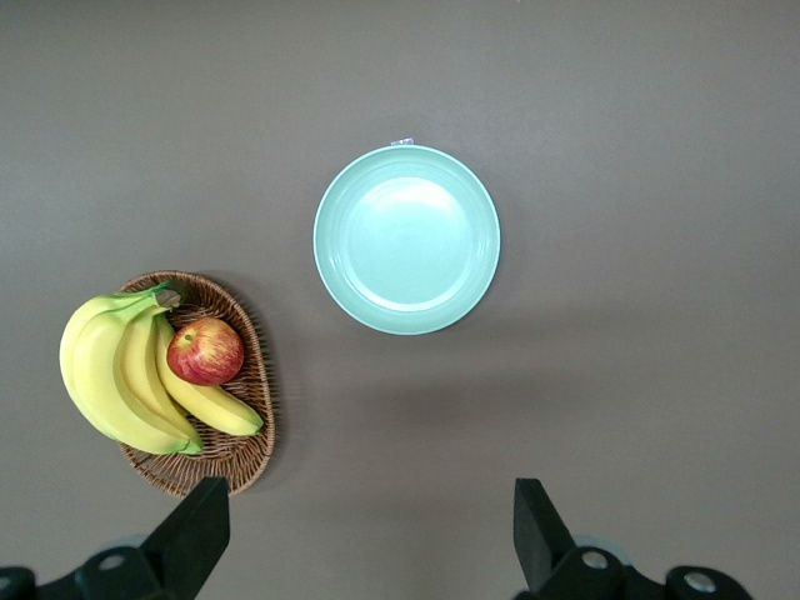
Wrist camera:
The left-right offset of the apple with respect to the end effector is 0.20 m left.
The gripper's vertical error to the plate at (x=406, y=228), expressed in its own frame, is 0.11 m up.
Measured along the approach axis, the fingertips are short of the plate at (x=406, y=228) by 0.37 m.
From the hand's current position, the plate at (x=406, y=228) is to the right.
